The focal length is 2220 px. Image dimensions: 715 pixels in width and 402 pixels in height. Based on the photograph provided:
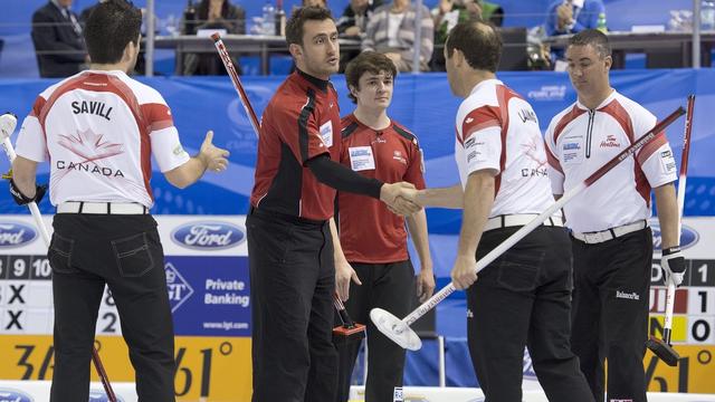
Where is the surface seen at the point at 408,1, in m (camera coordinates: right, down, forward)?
(0.46, -1.81, 20.23)

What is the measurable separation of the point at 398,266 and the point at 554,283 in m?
2.50

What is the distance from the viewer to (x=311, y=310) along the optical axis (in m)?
10.3

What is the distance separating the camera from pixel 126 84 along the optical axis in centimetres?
897

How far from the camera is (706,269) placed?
47.1ft

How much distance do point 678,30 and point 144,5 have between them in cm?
586

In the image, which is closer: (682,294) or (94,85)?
(94,85)

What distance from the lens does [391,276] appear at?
38.3ft

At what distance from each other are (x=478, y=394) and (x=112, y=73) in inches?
180

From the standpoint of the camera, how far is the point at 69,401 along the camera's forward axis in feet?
29.6

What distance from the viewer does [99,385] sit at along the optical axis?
43.7 ft

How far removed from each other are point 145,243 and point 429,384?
637 centimetres

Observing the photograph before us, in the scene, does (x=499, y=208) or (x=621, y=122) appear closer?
(x=499, y=208)

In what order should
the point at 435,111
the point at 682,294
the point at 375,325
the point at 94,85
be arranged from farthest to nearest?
1. the point at 435,111
2. the point at 682,294
3. the point at 375,325
4. the point at 94,85

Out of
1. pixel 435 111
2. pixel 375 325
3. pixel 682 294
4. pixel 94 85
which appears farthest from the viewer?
pixel 435 111

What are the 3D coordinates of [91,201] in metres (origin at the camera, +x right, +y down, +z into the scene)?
(-1.07, 0.00, 8.91)

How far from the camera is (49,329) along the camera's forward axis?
1454 centimetres

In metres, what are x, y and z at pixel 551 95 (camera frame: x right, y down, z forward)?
(1.54, -0.84, 17.70)

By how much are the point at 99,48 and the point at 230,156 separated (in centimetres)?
925

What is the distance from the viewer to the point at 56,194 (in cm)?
910

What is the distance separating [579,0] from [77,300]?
11.7m

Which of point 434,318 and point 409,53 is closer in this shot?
point 434,318

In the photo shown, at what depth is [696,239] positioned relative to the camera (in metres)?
14.4
